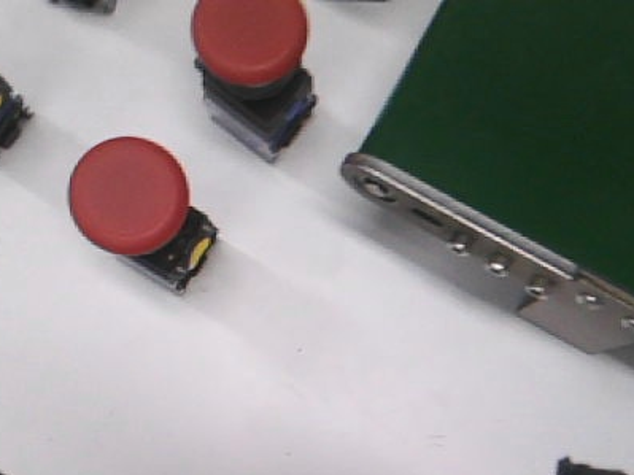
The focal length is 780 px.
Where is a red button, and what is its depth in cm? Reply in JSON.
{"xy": [251, 40], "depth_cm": 24.9}
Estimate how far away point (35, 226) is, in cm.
31.9
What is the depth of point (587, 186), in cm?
24.6
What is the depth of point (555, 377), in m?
0.31
